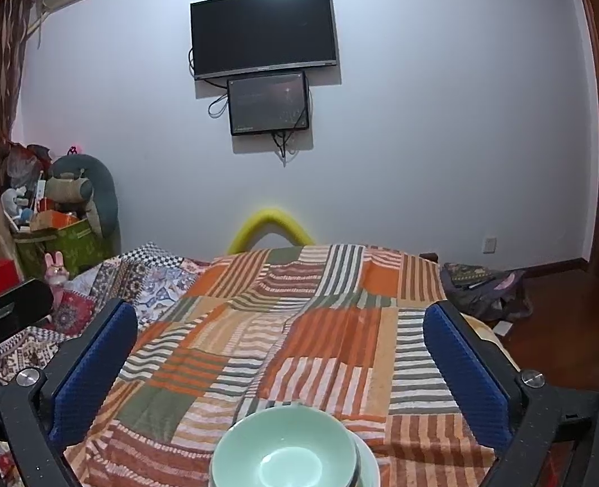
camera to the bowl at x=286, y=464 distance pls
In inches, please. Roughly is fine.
13 in

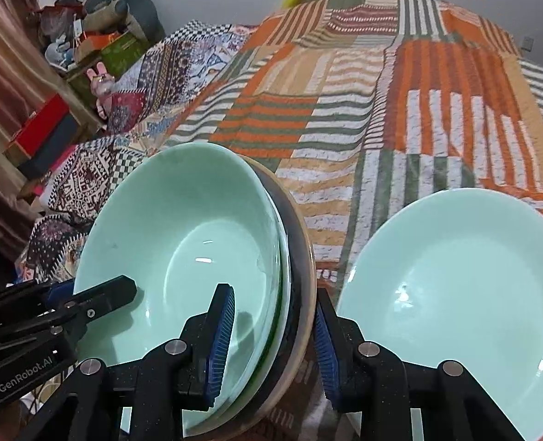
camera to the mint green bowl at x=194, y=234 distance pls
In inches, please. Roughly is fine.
7 in

